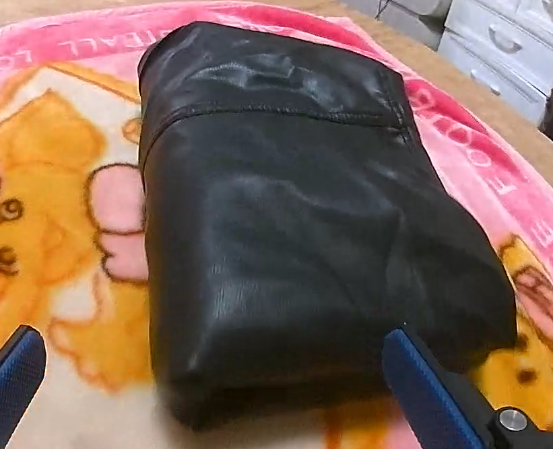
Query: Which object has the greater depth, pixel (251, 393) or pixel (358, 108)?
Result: pixel (358, 108)
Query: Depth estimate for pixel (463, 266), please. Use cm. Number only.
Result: 21.3
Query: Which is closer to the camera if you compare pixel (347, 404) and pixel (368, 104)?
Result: pixel (347, 404)
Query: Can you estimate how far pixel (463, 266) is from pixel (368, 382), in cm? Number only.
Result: 8.4
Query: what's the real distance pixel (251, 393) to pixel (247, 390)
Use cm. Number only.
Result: 0.3
